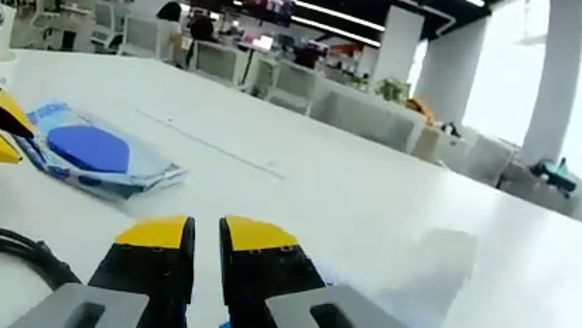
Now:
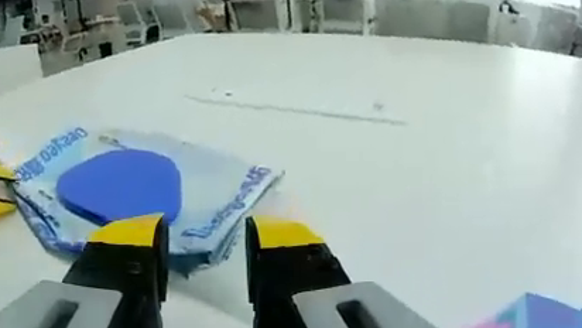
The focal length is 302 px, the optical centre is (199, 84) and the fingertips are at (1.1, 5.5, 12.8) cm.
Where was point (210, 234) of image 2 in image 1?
[146, 180]
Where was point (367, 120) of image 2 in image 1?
[259, 169]
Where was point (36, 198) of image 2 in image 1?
[34, 138]
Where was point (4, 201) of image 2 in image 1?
[10, 133]
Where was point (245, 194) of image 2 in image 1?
[166, 172]
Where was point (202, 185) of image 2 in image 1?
[143, 162]
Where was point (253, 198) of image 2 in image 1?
[169, 175]
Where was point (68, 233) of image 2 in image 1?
[54, 163]
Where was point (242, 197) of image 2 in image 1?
[164, 173]
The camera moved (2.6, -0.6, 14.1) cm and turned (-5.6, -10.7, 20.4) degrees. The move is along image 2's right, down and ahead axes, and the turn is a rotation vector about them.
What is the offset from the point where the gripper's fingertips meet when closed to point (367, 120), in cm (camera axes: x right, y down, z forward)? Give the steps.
Match in image 1: (259, 169)
Lens distortion: too large to triangulate
Depth by eye ~ 29.1 cm
Right of the camera ~ 18.3 cm
Down from the camera ~ 3.9 cm
From the fingertips = (right, down, depth) - fingertips = (18.3, 3.9, 29.1) - (1.1, 5.5, 12.8) = (17.2, -1.6, 16.3) cm
Between the fingers? no
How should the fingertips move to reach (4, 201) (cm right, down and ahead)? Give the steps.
Match in image 1: (10, 133)
Lens distortion: too large to triangulate
Depth by eye ~ 19.7 cm
Right of the camera ~ -16.1 cm
Down from the camera ~ 9.6 cm
From the fingertips = (right, down, depth) - fingertips = (-16.1, 9.6, 19.7) - (1.1, 5.5, 12.8) = (-17.2, 4.1, 6.9) cm
Between the fingers? no
